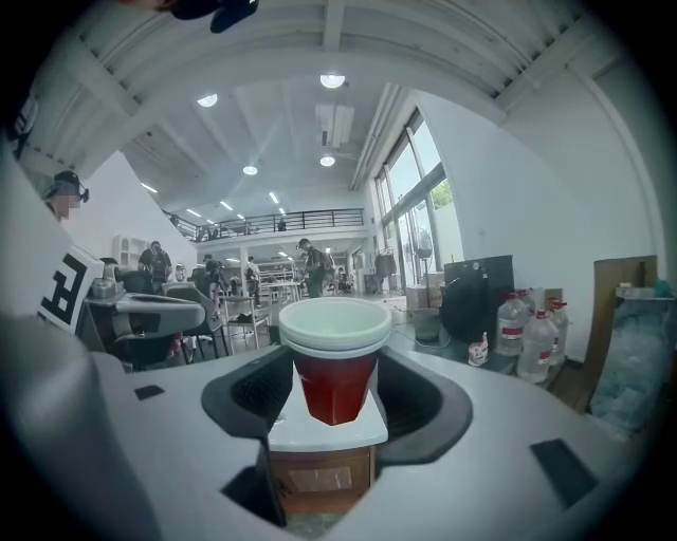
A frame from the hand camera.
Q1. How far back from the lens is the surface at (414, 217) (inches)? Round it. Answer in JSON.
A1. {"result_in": 142}

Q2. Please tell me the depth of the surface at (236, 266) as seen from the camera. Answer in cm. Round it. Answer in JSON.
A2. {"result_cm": 610}

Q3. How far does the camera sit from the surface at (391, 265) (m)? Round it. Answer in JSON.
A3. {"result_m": 4.59}

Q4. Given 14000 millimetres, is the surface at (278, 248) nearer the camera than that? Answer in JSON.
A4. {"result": true}

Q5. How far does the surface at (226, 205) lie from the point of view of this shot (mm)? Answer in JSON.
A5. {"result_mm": 5969}

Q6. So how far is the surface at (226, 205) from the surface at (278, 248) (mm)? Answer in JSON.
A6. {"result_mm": 3178}

